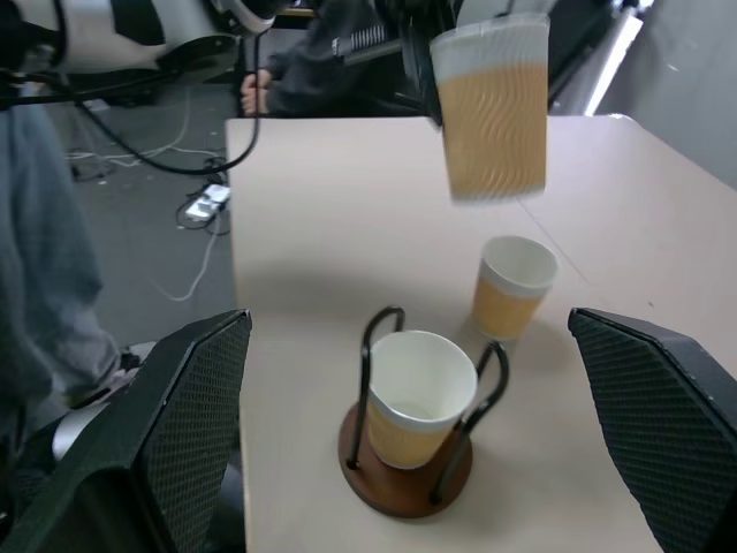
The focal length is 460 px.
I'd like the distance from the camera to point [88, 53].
30.9 centimetres.

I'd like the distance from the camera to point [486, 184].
24.7 centimetres.

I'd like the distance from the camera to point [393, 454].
31.7 centimetres.

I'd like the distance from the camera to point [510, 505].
33.5 centimetres.

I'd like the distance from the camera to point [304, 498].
32.5 centimetres.

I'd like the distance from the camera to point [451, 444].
35.6 centimetres.

